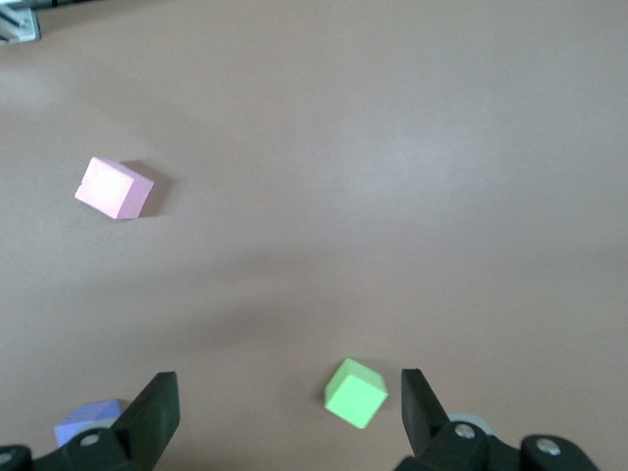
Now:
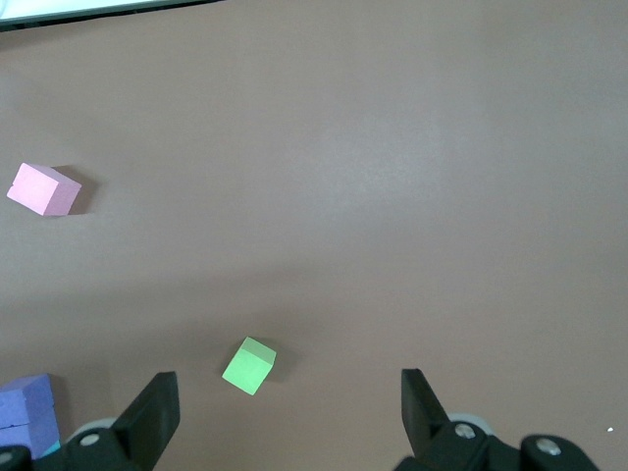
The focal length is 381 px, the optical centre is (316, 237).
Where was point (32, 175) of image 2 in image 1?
[104, 171]
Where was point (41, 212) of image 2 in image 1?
[114, 215]
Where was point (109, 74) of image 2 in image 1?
[185, 51]
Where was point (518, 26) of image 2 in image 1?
out of view
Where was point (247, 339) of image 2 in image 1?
[348, 360]
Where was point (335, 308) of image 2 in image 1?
[451, 324]
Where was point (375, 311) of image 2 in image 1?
[499, 327]
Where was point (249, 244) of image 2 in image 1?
[351, 250]
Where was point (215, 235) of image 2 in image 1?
[310, 240]
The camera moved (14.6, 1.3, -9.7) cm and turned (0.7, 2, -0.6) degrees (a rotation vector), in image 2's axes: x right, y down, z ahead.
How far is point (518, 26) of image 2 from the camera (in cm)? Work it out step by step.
Same point in image 1: out of view, so can't triangulate
Estimated depth ≈ 62.6 cm
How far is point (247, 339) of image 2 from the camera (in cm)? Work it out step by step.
Same point in image 1: (348, 360)
Lens distortion: small
Without the rotation = (348, 360) rotated by (-0.7, -2, 0.6) degrees = (333, 365)
Disparity in x = 333 - 247 = 86 px
Pixels from centre = 333 - 316 = 17 px
Depth = (focal length * move right - pixels from centre * move ahead) / disparity = (381 * 14.6 - 17 * (-9.7)) / 86 = (5562.6 - (-164.9)) / 86 = 5727.5 / 86 = 66.6 cm
